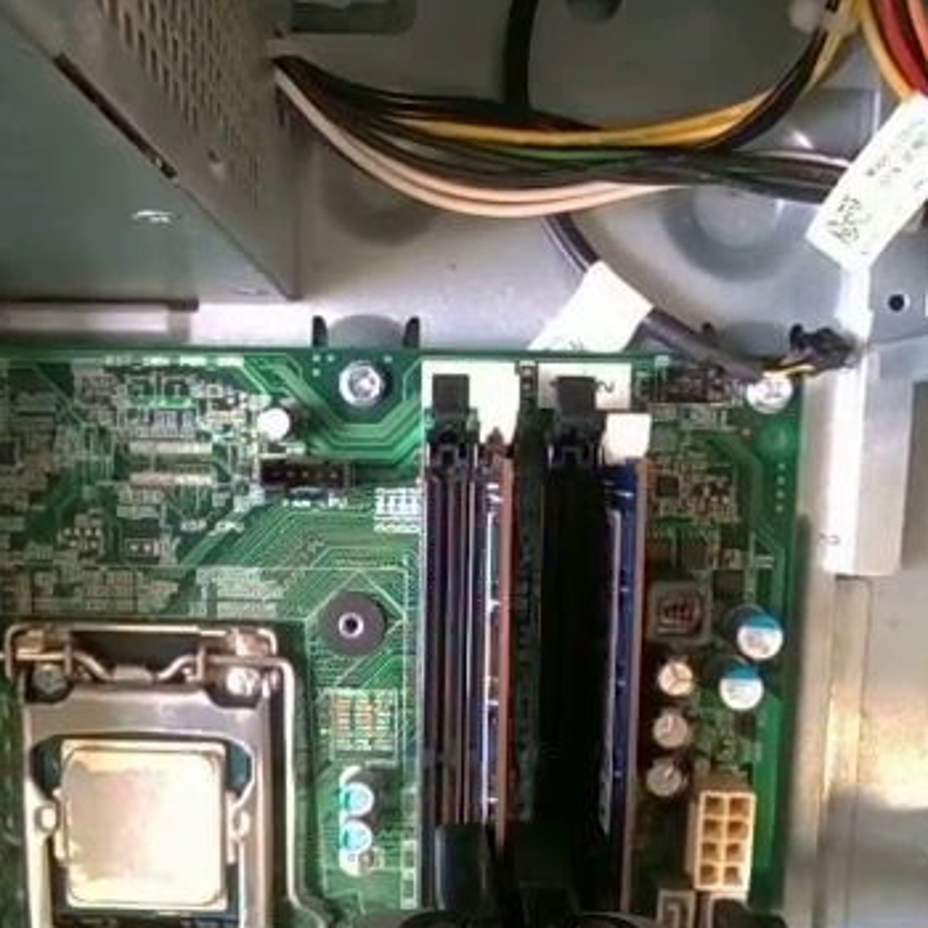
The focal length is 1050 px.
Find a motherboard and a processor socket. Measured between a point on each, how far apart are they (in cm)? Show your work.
Motherboard: at (3, 674), depth ≈ 19.5 cm
Processor socket: at (139, 847), depth ≈ 19.4 cm
Gap in the image plane ≈ 4.1 cm
Depth gap = 19.5 − 19.4 = 0.1 cm
Distance = √(gap in the image plane² + depth gap²) = √(4.1² + 0.1²) = 4.1 cm
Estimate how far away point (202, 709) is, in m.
0.192
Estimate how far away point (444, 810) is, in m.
0.185
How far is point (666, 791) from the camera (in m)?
0.184
